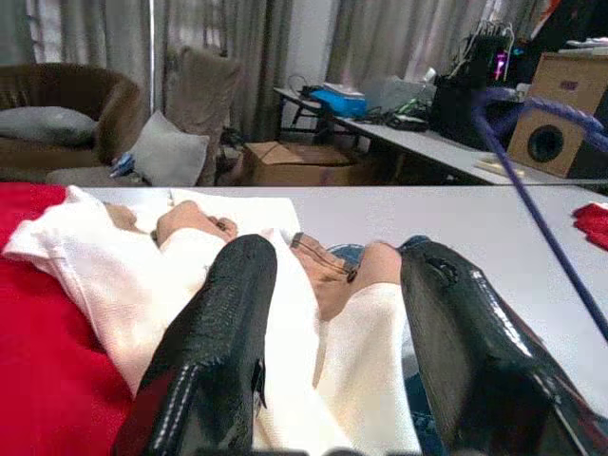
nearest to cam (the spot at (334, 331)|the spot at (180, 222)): The spot at (334, 331)
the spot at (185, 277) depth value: 210 mm
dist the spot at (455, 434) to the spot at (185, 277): 169 mm
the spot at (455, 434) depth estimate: 69 mm
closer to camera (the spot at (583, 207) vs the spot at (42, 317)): The spot at (42, 317)
